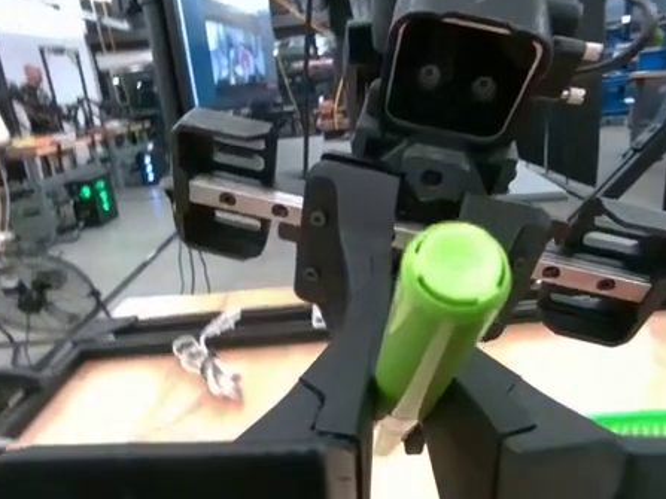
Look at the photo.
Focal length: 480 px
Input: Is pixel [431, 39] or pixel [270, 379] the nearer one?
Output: pixel [431, 39]
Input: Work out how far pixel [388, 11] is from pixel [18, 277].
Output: 259.3 cm
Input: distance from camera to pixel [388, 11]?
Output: 20.6 cm
